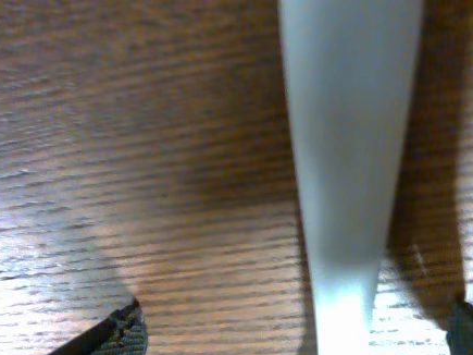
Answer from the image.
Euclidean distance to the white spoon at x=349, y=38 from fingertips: 2.8 in
